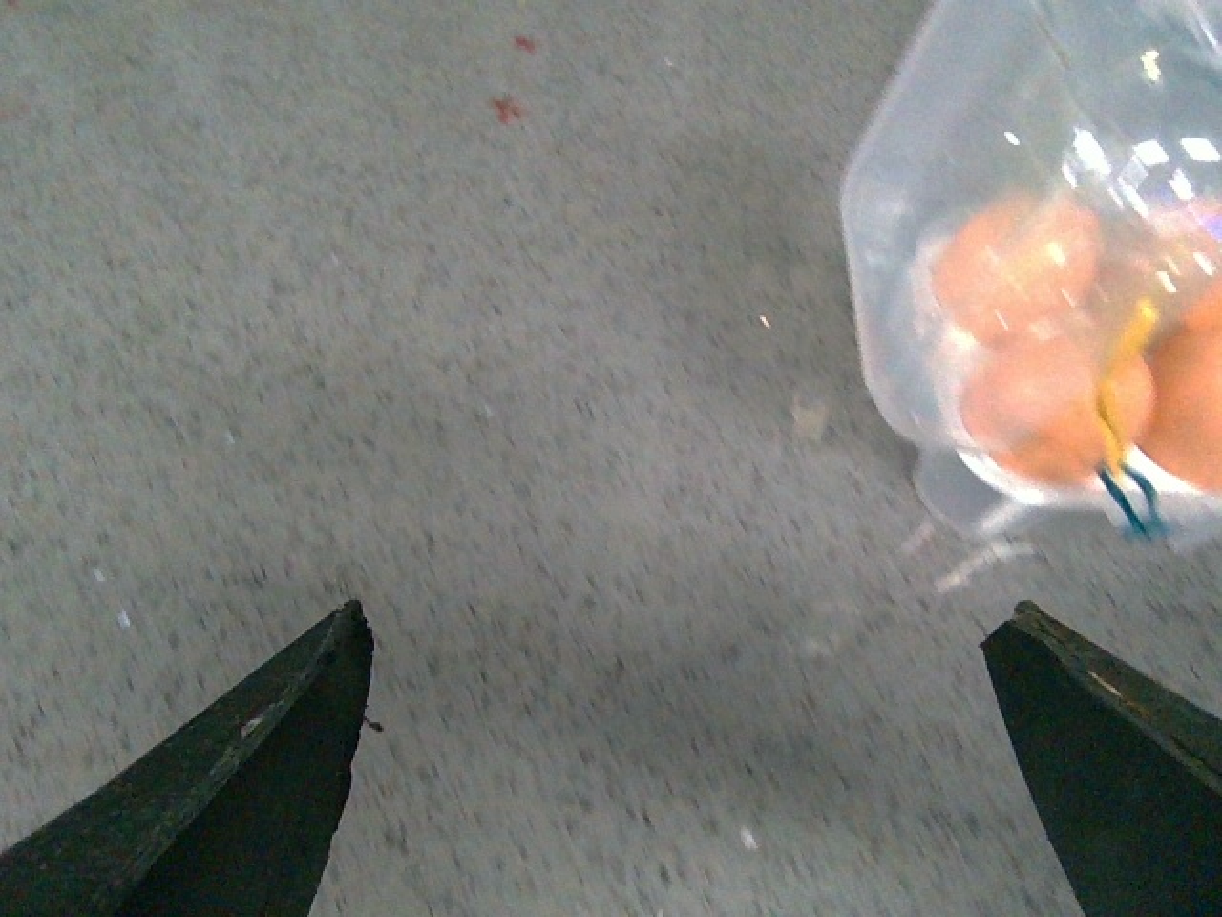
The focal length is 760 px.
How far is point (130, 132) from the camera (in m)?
0.315
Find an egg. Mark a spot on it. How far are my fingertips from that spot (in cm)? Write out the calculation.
Where the fingertips would meet: pixel (676, 630), depth ≈ 10.2 cm
Egg: pixel (1180, 440), depth ≈ 19.7 cm
Ahead = object depth - fingertip depth = 19.7 - 10.2 = 9.5 cm
Right of the fingertips ≈ 14.0 cm
Down from the fingertips ≈ -2.9 cm
Straight-line distance = √(ahead² + right² + down²) = √(9.5² + 14.0² + (-2.9)²) = 17.2 cm
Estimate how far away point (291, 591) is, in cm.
21.7
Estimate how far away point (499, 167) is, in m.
0.307
